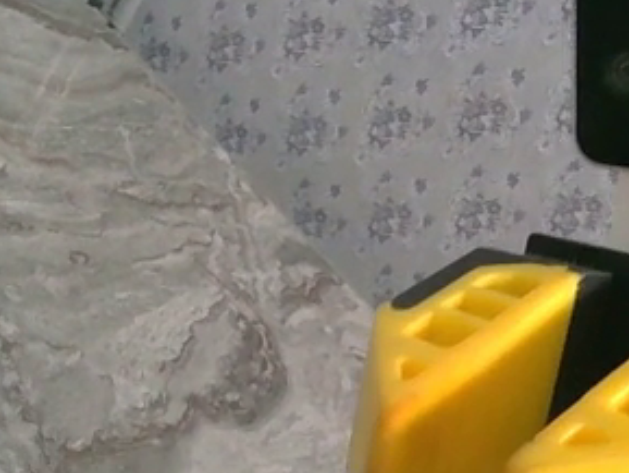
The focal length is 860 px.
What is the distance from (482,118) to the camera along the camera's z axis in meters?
0.744

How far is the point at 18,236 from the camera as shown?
21.43 inches

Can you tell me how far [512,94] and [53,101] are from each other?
368mm

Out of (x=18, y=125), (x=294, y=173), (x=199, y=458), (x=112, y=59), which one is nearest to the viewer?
(x=199, y=458)

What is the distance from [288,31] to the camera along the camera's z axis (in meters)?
0.822

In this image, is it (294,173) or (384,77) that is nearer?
(384,77)

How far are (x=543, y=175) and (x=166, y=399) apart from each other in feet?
1.261

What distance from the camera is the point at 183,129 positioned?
2.495ft

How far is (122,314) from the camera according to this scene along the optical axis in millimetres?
548

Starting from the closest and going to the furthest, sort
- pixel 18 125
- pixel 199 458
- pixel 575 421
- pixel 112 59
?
pixel 575 421, pixel 199 458, pixel 18 125, pixel 112 59

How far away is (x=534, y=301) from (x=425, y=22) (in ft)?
2.072

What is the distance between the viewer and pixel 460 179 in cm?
76.3

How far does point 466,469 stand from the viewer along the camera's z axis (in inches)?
5.72

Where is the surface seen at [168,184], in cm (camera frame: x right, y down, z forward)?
(-11.2, -3.9, 68.6)

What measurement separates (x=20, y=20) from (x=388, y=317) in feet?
2.144

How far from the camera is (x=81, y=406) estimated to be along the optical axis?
1.559 feet

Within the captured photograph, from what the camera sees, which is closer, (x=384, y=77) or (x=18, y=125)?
(x=18, y=125)

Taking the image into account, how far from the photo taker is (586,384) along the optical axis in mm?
179

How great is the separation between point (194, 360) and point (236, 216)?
181 mm

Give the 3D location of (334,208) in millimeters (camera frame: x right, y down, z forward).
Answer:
(20, -26, 830)

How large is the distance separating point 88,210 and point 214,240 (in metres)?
0.103

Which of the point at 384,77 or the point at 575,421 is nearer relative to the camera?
the point at 575,421

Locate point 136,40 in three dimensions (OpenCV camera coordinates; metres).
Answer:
(-0.179, -0.196, 0.908)
